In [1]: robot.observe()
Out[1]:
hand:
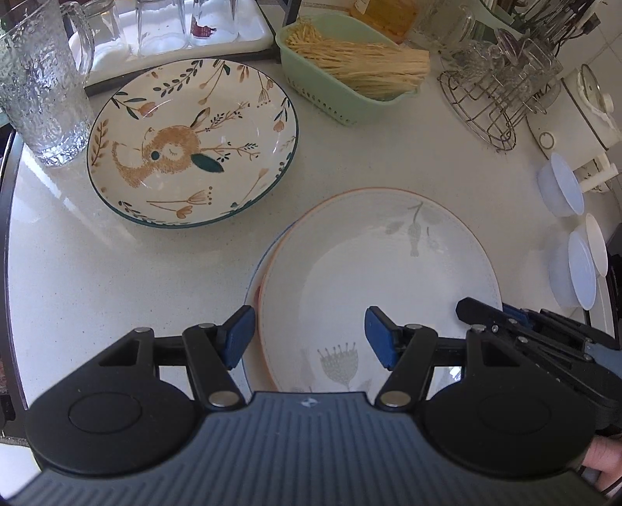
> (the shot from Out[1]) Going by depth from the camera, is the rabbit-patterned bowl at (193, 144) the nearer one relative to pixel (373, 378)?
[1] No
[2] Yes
1
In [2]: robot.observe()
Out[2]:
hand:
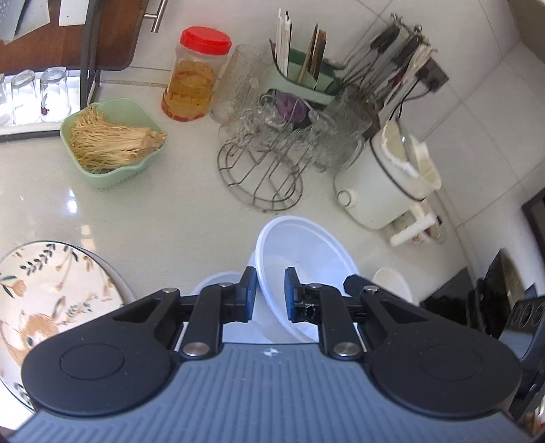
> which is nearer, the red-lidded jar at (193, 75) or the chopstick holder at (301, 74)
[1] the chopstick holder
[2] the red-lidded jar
2
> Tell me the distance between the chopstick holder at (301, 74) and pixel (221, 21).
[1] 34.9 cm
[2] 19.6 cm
2
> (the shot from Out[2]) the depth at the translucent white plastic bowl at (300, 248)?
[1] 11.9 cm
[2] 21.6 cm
2
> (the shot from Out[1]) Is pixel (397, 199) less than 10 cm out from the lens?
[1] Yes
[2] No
2
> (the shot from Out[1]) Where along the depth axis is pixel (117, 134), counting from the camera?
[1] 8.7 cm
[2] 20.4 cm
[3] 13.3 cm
2
